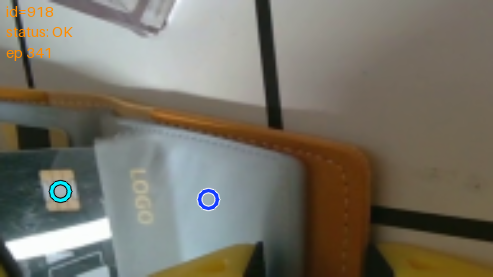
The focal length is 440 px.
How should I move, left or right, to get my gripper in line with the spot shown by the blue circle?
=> left
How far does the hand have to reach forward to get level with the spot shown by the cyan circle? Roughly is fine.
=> 2 cm
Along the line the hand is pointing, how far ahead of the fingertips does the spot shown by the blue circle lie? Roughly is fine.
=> 1 cm
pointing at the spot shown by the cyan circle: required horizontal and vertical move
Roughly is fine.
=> left 6 cm, up 0 cm
